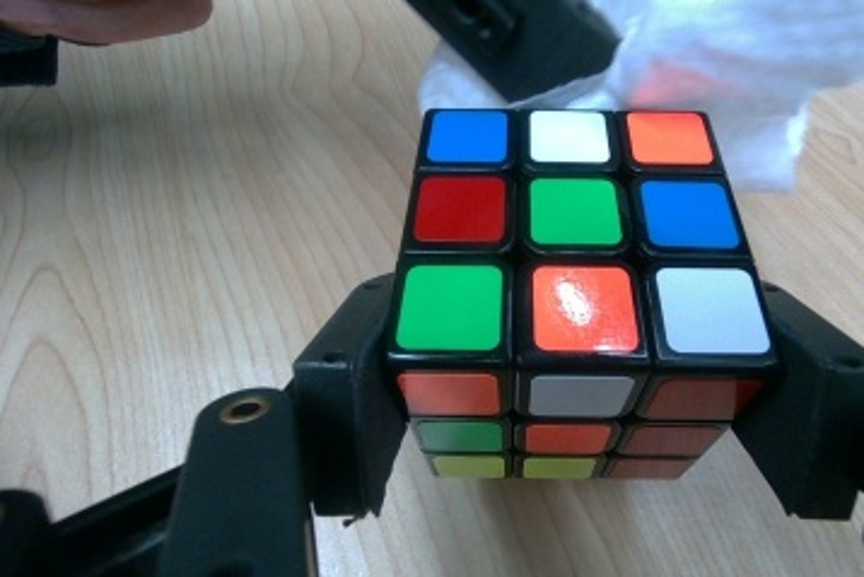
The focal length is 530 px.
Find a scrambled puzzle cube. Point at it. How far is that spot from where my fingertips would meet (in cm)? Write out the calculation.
Where the fingertips would meet: pixel (552, 317), depth ≈ 11.2 cm
Scrambled puzzle cube: pixel (580, 348), depth ≈ 6.4 cm
Forward = object depth − fingertip depth = 6.4 − 11.2 = -4.8 cm
Right of the fingertips ≈ 0.0 cm
Down from the fingertips ≈ 0.1 cm
Total distance = √(forward² + right² + down²) = √((-4.8)² + 0.0² + 0.1²) = 4.8 cm
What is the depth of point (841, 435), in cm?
6.3
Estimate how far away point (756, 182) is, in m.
0.112
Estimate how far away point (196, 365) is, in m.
0.152
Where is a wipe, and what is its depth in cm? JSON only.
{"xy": [727, 56], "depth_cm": 9.1}
